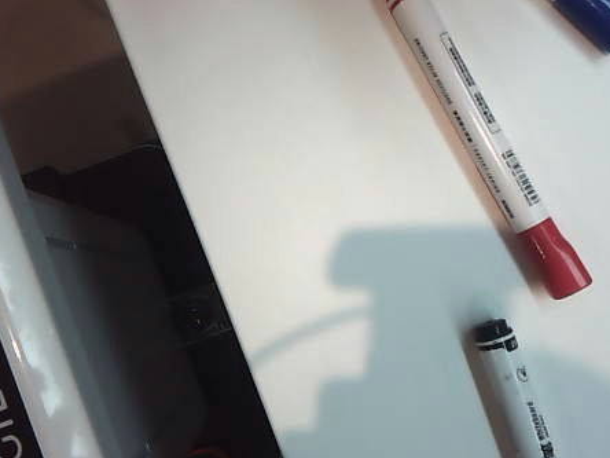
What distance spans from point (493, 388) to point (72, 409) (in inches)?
7.44

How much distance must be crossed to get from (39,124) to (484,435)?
104.3 centimetres

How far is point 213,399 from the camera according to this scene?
92.4 cm

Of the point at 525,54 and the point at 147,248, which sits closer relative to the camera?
the point at 525,54

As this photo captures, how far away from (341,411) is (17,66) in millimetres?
1067

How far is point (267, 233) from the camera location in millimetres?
267

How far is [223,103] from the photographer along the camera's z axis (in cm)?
27.0

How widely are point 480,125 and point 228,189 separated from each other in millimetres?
107

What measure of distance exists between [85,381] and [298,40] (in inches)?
7.34

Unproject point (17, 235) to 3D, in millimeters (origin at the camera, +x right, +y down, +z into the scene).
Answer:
(-132, 3, 293)

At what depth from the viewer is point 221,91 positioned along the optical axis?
0.271 m

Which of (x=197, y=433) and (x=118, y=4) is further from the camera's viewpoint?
(x=197, y=433)

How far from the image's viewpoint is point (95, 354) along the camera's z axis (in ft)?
1.890

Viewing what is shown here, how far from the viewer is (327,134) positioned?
10.44 inches

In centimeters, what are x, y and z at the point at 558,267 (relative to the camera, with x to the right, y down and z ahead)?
(9.9, 1.5, 24.0)

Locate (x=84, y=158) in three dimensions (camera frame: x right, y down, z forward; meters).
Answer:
(-0.377, -0.119, 1.096)

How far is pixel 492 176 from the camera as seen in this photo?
0.810 ft

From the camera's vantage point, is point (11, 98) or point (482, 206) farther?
point (11, 98)

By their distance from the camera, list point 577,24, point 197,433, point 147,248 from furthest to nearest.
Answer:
1. point 147,248
2. point 197,433
3. point 577,24

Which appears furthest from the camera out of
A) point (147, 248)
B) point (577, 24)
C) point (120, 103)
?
point (120, 103)

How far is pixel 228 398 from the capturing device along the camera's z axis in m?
0.921

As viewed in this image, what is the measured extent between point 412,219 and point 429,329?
4.7 cm

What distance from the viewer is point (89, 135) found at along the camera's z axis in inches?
43.24
